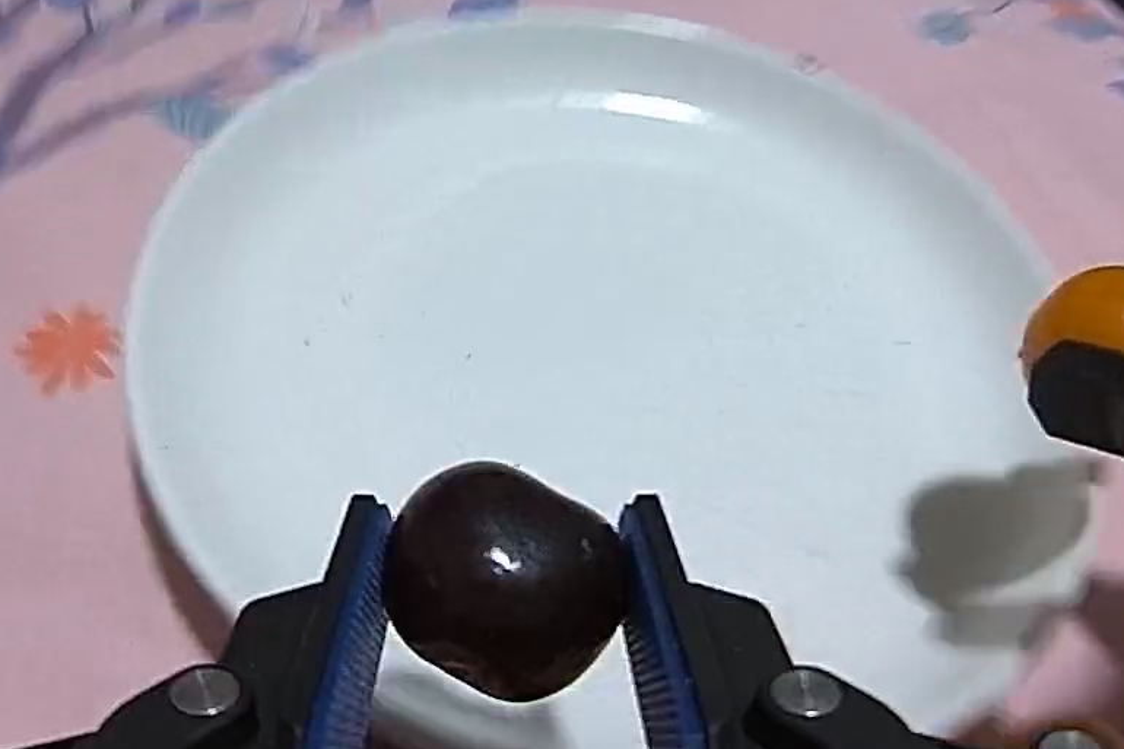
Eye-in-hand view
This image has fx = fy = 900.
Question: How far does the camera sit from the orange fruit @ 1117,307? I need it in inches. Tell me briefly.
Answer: The range from the camera to the orange fruit @ 1117,307 is 5.7 inches.

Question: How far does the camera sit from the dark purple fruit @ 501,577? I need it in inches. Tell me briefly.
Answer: The range from the camera to the dark purple fruit @ 501,577 is 4.0 inches.

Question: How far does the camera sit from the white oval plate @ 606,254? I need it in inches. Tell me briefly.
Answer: The range from the camera to the white oval plate @ 606,254 is 10.6 inches.

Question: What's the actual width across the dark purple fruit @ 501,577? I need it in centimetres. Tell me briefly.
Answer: The physical width of the dark purple fruit @ 501,577 comes out to 3.0 centimetres.

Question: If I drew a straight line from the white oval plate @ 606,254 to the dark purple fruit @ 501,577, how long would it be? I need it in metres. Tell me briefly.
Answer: distance from the white oval plate @ 606,254 to the dark purple fruit @ 501,577 is roughly 0.177 metres

